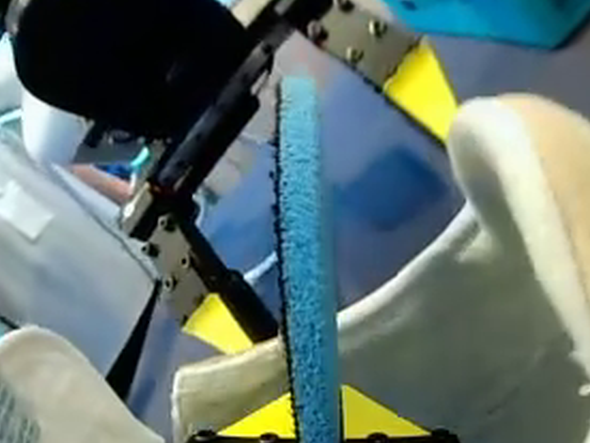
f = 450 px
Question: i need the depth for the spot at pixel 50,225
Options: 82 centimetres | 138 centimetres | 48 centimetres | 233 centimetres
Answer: 82 centimetres

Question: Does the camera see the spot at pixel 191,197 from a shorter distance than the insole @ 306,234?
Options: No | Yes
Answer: No

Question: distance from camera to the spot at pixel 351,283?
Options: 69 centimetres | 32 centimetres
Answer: 32 centimetres

